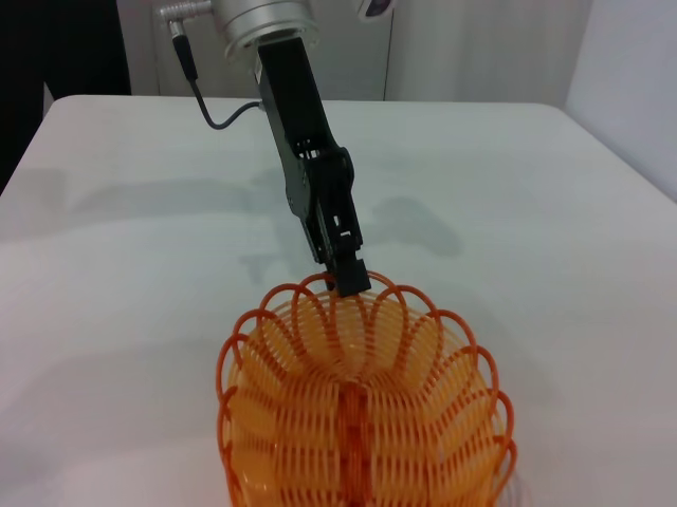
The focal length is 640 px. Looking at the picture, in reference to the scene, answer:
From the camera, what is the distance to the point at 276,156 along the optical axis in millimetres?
630

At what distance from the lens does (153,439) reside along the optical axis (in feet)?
1.10

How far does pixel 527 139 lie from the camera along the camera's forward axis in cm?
73.0

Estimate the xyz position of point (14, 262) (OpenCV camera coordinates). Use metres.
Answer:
(-0.231, 0.005, 0.451)

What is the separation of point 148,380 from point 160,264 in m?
0.12

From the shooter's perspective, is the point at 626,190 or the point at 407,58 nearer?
the point at 626,190

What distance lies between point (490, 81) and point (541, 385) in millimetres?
725

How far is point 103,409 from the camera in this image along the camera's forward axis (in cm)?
34.9

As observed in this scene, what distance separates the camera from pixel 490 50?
1.01 m

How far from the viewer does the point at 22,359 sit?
1.230 feet

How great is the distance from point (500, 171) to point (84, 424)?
18.25 inches

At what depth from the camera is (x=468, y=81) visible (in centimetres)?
110.6

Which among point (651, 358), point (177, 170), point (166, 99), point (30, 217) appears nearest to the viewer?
point (651, 358)

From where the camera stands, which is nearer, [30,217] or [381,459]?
[381,459]

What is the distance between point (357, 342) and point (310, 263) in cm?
13.3

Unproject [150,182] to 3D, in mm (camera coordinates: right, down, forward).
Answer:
(-171, -64, 563)

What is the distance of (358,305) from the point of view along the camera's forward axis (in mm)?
366

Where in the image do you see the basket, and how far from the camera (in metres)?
(365, 413), 0.326 metres
